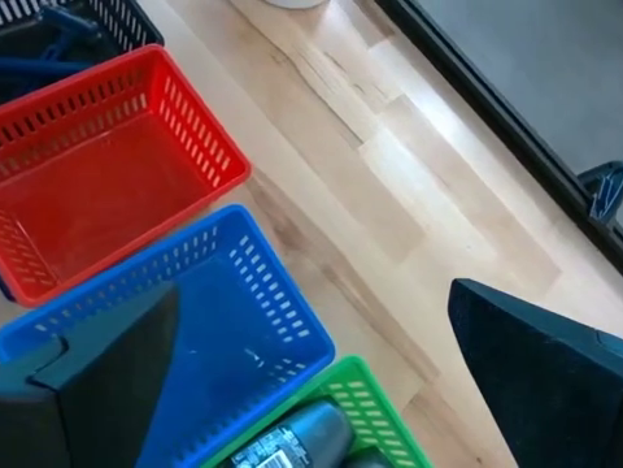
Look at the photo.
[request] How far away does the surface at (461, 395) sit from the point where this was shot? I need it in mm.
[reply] 337 mm.
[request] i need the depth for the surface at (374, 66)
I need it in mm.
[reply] 411 mm from the camera.
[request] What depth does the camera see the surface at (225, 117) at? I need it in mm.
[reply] The depth is 345 mm.
